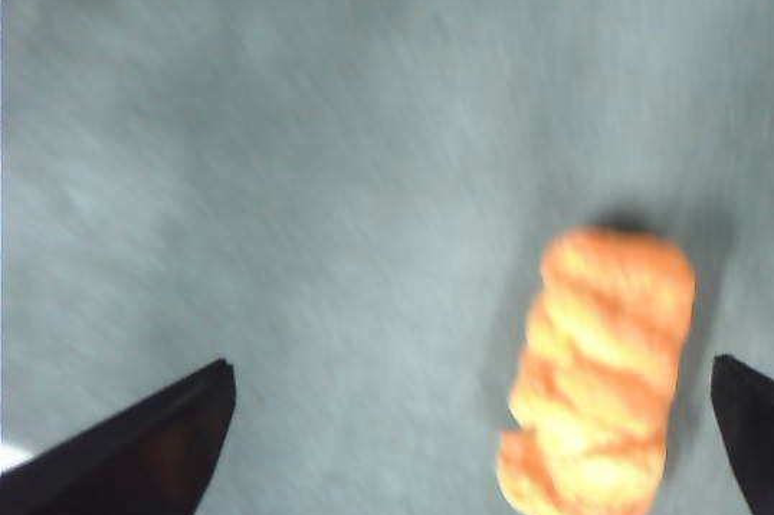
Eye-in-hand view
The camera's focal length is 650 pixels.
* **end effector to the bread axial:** 8.7 centimeters
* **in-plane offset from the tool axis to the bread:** 4.3 centimeters right and 6.3 centimeters down
